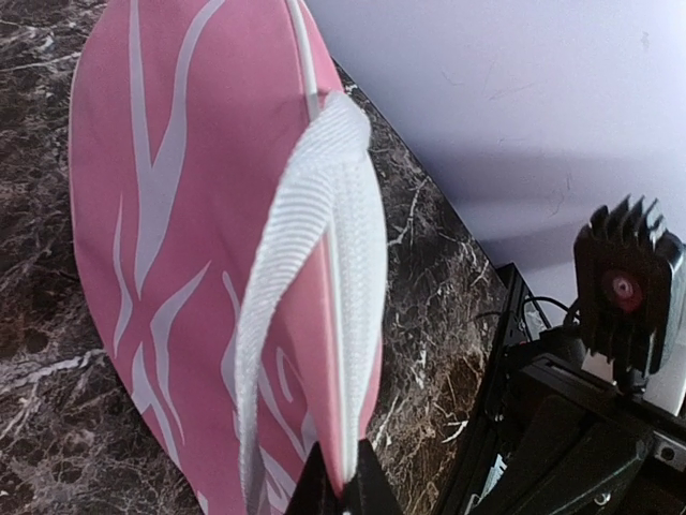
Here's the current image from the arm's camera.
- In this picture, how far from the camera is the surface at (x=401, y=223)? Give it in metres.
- 0.443 m or so.
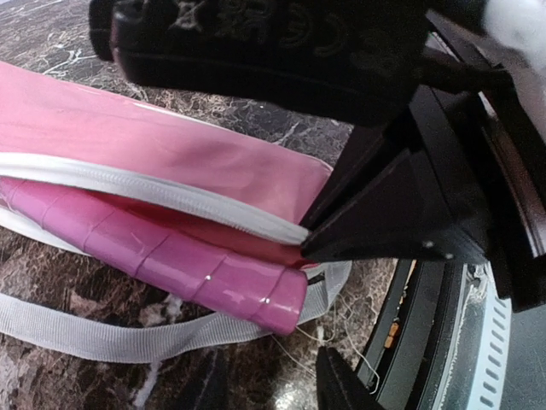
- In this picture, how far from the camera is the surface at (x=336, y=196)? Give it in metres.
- 0.110 m or so.
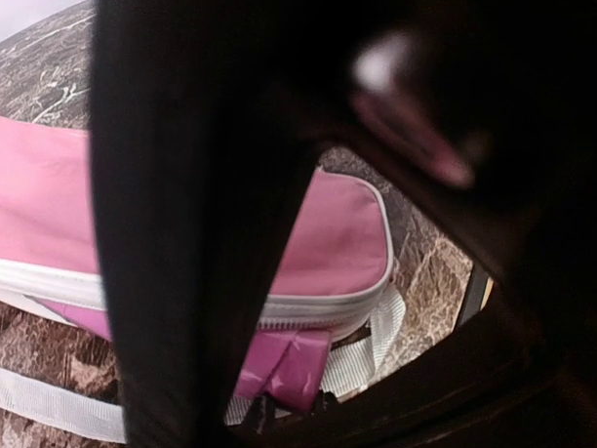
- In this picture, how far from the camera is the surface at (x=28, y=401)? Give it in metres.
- 0.098 m or so.
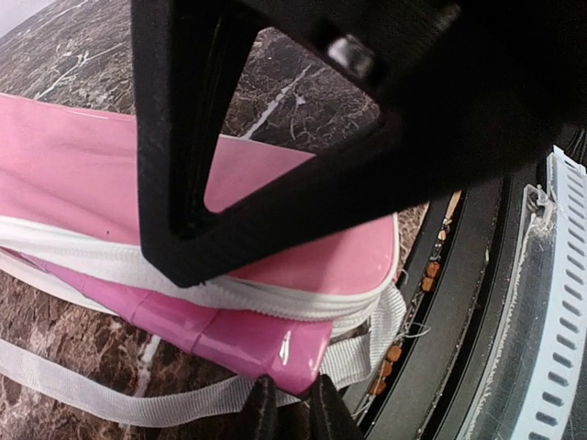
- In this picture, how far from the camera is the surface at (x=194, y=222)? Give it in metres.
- 0.069 m or so.
